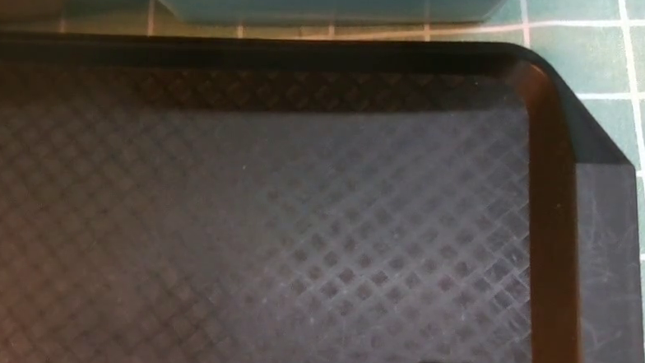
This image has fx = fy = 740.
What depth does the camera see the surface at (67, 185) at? Approx. 36.5 centimeters
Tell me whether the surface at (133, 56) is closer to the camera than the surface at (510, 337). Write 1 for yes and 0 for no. 0
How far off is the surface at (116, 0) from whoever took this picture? Approx. 40.3 centimeters
